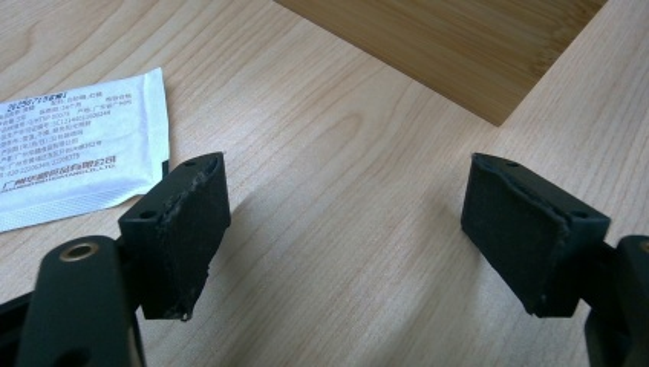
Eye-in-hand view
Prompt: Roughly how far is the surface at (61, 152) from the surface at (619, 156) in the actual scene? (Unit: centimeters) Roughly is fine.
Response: 18 centimeters.

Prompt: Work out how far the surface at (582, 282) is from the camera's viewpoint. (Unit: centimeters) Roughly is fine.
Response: 6 centimeters.

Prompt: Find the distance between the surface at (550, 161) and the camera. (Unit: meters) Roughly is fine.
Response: 0.11 meters.

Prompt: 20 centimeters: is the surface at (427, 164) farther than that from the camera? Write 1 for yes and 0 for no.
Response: 0

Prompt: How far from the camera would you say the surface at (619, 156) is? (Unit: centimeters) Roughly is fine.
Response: 11 centimeters.

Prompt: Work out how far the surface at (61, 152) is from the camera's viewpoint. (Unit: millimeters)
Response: 104 millimeters.

